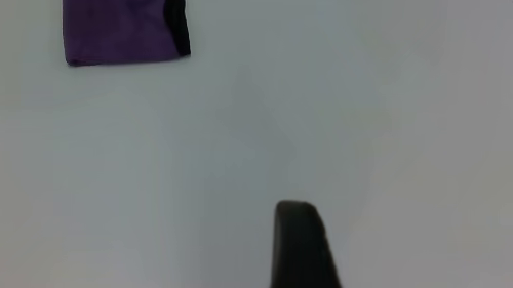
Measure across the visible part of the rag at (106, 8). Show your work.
Actual size ≈ 11.4 cm
Edges: (62, 11), (184, 3)
Size in pixels = √((184 − 62)² + (11 − 3)²) = 122 px
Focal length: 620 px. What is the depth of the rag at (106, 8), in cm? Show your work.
Distance from the camera = focal length × actual size / size in pixels = 620 × 11.4 / 122 = 57.9 cm
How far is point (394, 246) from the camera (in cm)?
46.3
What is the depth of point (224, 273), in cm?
45.5
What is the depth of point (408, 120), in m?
0.519
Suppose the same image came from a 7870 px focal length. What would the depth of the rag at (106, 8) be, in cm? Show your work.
Distance from the camera = focal length × actual size / size in pixels = 7870 × 11.4 / 122 = 735.4 cm
